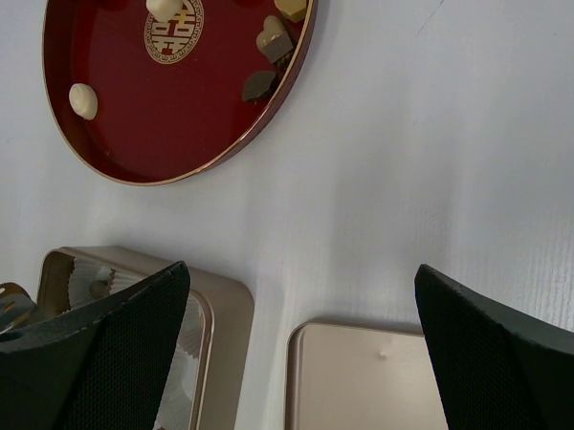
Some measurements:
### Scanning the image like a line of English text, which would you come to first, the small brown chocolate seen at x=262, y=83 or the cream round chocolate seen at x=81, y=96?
the cream round chocolate

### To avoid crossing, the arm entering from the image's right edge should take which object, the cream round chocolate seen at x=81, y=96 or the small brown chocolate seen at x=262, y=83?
the small brown chocolate

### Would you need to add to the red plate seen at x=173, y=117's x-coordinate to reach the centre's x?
yes

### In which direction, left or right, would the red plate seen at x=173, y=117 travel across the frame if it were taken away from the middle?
left

